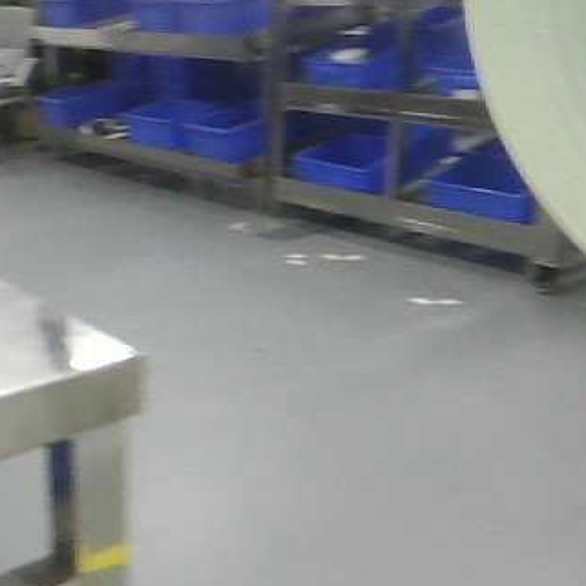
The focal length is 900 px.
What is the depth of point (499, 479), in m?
1.903
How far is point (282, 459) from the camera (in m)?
1.974
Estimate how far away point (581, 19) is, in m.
0.248
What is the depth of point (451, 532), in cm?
171.1
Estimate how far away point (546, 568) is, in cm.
160.1
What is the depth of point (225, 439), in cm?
213.8
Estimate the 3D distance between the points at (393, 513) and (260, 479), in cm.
30.4
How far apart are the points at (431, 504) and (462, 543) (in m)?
0.146
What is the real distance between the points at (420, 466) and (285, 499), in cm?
31.2
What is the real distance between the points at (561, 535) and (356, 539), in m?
0.383
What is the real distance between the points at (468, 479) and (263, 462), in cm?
43.8
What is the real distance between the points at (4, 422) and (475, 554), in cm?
133.3
